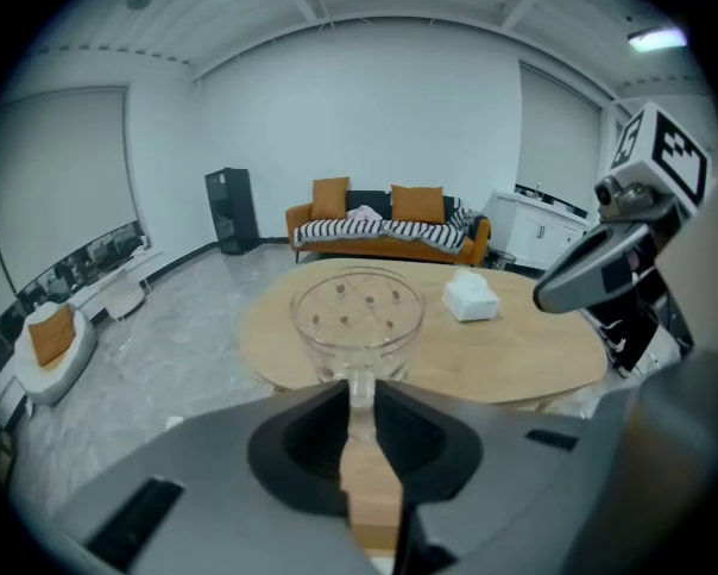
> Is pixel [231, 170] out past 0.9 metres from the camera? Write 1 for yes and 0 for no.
1
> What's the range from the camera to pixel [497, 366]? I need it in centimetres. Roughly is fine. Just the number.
26
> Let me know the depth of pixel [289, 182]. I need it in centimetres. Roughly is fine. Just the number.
188
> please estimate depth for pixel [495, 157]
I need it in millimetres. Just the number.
1360
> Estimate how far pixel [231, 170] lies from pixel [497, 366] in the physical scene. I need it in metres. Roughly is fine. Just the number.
2.61
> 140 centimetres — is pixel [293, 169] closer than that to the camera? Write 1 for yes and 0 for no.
0
